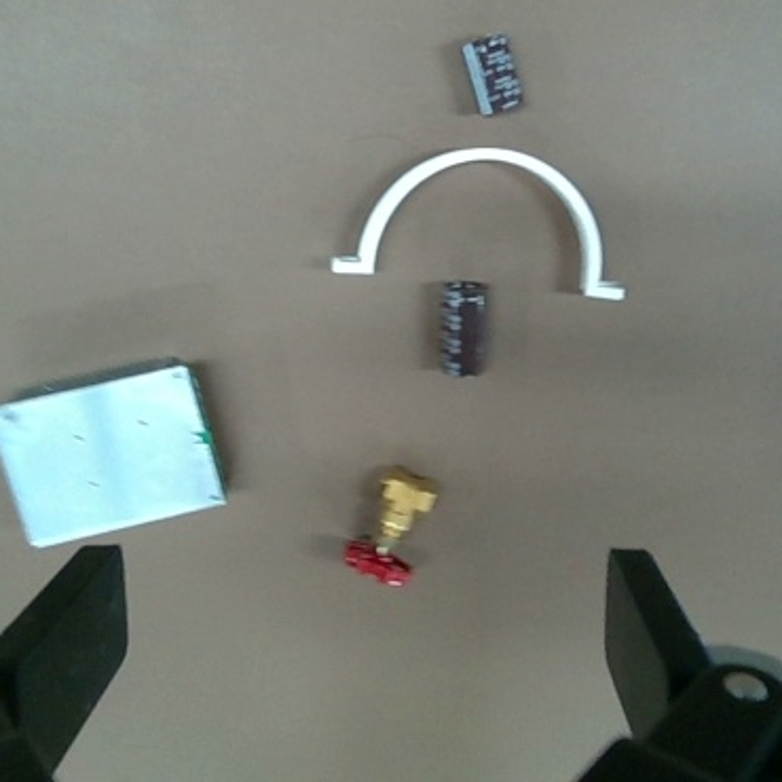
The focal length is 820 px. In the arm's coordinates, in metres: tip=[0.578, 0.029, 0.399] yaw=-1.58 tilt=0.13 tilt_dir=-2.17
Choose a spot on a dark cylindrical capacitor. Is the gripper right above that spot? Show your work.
Dark cylindrical capacitor: pixel (463, 296)
Going straight down, the gripper lands at: (338, 282)
Error right in the picture ≈ 0.083 m
Error up in the picture ≈ -0.009 m
Picture right, in the arm's axes = (cos(yaw), sin(yaw)) = (cos(-1.58), sin(-1.58)) = (-0.009, -1.000)
Picture up, in the arm's axes = (-sin(yaw), cos(yaw)) = (1.000, -0.009)
Move = error right × picture right + error up × picture up = 0.083 × (-0.009, -1.000) + (-0.009) × (1.000, -0.009) = (-0.010, -0.083) m
Target = tip + move = (0.578, 0.029) + (-0.010, -0.083) = (0.568, -0.054) m
Distance to move = √((-0.010)² + (-0.083)²) = 0.084 m
Lined up (within 0.02 m)? 0.084 ≥ 0.02, so no
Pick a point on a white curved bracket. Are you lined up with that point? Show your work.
White curved bracket: pixel (360, 263)
Going straight down, the gripper lands at: (338, 282)
Error right in the picture ≈ 0.015 m
Error up in the picture ≈ 0.016 m
Picture right, in the arm's axes = (cos(yaw), sin(yaw)) = (cos(-1.58), sin(-1.58)) = (-0.009, -1.000)
Picture up, in the arm's axes = (-sin(yaw), cos(yaw)) = (1.000, -0.009)
Move = error right × picture right + error up × picture up = 0.015 × (-0.009, -1.000) + 0.016 × (1.000, -0.009) = (0.016, -0.015) m
Target = tip + move = (0.578, 0.029) + (0.016, -0.015) = (0.594, 0.014) m
Distance to move = √(0.016² + (-0.015)²) = 0.022 m
Lined up (within 0.02 m)? 0.022 ≥ 0.02, so no
